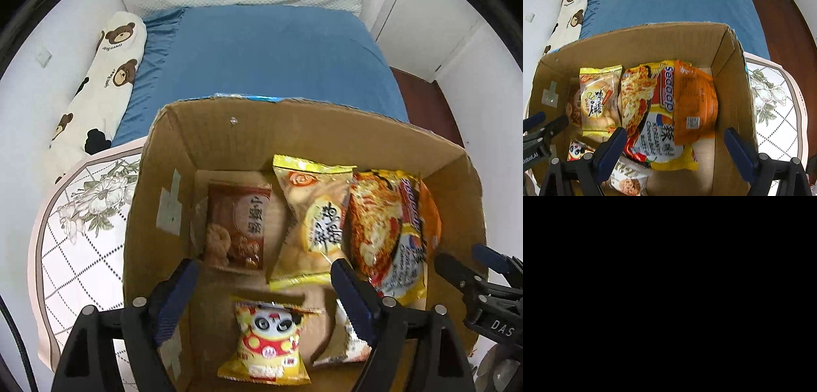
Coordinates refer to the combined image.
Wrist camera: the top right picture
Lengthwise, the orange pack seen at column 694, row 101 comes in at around 4.0in.
